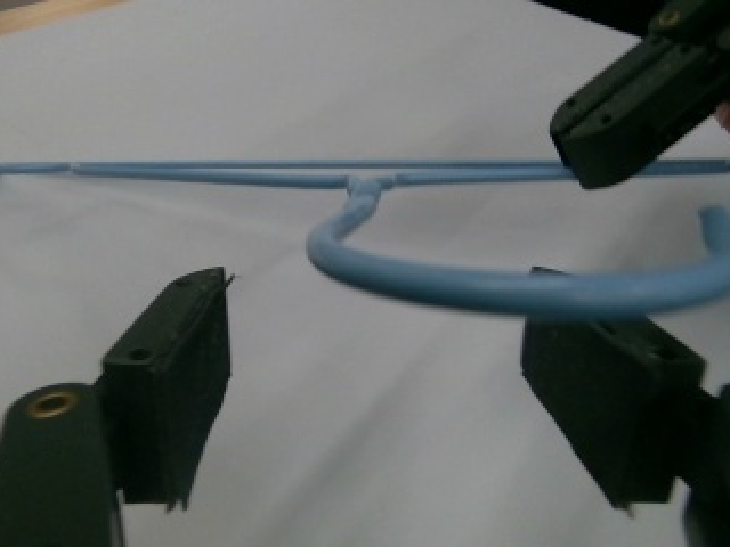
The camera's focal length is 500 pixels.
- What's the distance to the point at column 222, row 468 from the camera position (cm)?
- The point at column 222, row 468 sits about 16.0 centimetres away.
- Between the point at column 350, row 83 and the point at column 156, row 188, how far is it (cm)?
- Best guess: 15.8 centimetres.
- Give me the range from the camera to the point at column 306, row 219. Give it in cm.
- Somewhere near 24.3 centimetres.
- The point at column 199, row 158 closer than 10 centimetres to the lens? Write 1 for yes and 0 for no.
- 0
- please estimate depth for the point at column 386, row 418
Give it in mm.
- 180 millimetres or so.
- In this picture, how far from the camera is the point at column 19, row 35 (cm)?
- Roughly 33.5 centimetres from the viewpoint.
